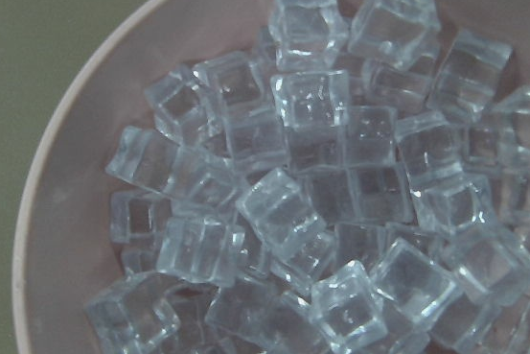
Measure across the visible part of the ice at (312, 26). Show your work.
True size ≈ 2.8 cm
Edges: (269, 29), (347, 25)
Size in the image = √((347 − 269)² + (29 − 25)²) = 78 px
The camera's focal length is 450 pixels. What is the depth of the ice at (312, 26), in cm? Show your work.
Depth = focal length × true size ÷ size in the image = 450 × 2.8 ÷ 78 = 16.2 cm
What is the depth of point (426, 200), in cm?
17.0
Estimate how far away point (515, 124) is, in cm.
15.7
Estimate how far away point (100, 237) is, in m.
0.16
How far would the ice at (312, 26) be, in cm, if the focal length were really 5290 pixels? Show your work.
Depth = focal length × true size ÷ size in the image = 5290 × 2.8 ÷ 78 = 189.9 cm
